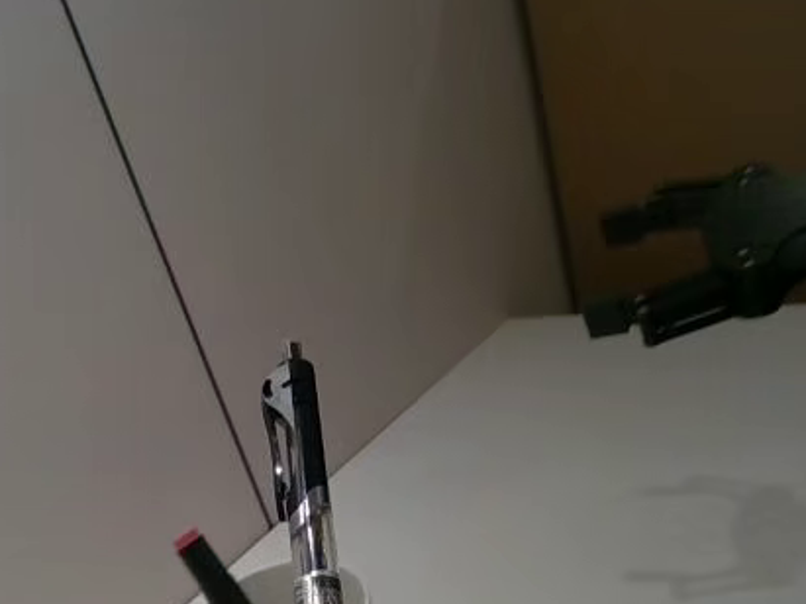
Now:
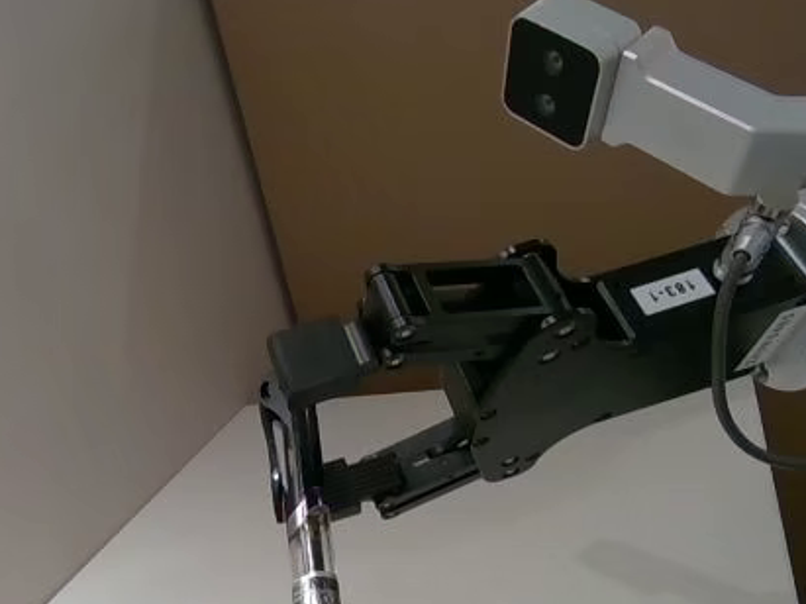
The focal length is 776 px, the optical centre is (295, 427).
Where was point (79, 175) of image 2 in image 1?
[397, 35]
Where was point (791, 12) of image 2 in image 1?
out of view
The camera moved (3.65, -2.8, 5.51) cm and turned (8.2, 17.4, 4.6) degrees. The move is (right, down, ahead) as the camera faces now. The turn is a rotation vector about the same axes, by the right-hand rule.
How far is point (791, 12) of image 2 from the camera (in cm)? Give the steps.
In image 1: out of view, so can't triangulate
Depth ≈ 61.2 cm
